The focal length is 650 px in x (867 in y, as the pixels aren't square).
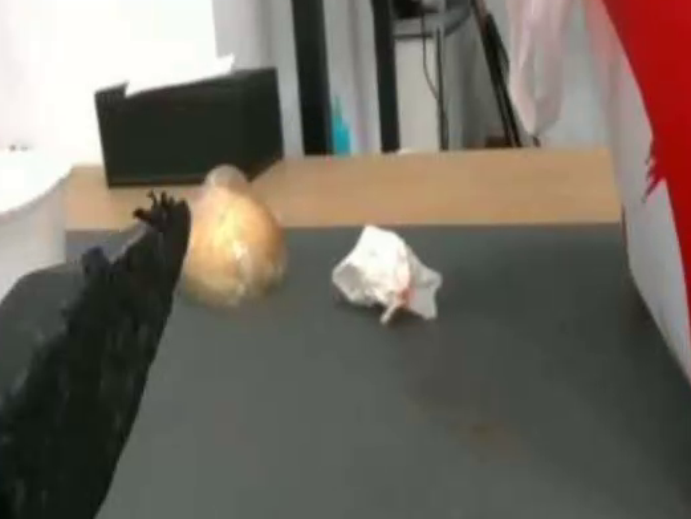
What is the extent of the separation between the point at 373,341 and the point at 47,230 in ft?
0.699

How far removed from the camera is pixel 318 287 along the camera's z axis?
51.6cm

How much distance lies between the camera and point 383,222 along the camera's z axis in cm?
63.9

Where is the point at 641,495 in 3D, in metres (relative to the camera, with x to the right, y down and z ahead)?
(0.130, 0.078, 0.275)

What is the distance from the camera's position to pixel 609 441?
1.009ft

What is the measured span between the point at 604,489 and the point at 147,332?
0.767ft

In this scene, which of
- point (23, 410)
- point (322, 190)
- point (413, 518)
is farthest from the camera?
point (322, 190)

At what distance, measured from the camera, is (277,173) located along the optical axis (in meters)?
0.848

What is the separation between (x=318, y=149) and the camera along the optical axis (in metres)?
1.064

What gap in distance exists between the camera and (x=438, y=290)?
1.574 feet

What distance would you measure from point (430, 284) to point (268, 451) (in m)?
0.157

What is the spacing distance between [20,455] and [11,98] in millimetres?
1082

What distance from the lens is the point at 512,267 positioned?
1.621ft

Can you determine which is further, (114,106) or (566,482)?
(114,106)

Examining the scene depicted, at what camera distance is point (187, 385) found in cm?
41.8

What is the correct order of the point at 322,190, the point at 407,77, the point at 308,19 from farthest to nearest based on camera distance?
1. the point at 407,77
2. the point at 308,19
3. the point at 322,190

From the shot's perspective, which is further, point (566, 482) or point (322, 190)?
point (322, 190)

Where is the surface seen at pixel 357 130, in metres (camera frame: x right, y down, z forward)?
(0.029, -0.229, 1.503)

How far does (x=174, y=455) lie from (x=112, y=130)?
0.572 metres

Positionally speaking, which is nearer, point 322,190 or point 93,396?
point 93,396

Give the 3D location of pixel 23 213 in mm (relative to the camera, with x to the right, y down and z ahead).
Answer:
(-189, -21, 397)

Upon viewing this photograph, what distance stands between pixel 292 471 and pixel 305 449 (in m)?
0.016

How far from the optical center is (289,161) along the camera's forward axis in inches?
35.13
